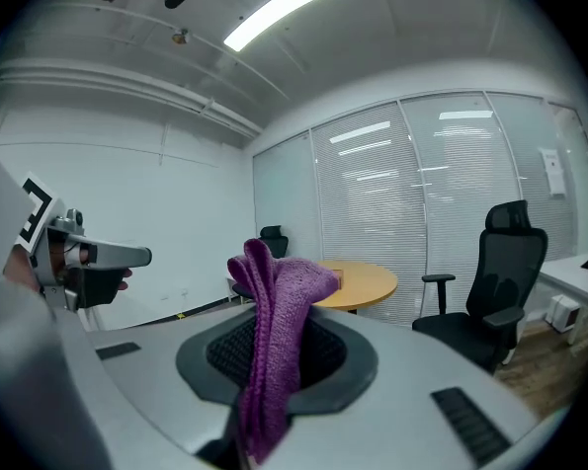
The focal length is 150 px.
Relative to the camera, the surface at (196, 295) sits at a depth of one hundred seventy-four centimetres.
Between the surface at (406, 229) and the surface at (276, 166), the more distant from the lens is the surface at (276, 166).
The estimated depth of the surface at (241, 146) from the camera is two hundred thirty-eight centimetres.
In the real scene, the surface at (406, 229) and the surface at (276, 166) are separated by one hundred eighty-four centimetres, point to point.
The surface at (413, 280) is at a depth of one hundred twenty-three centimetres.
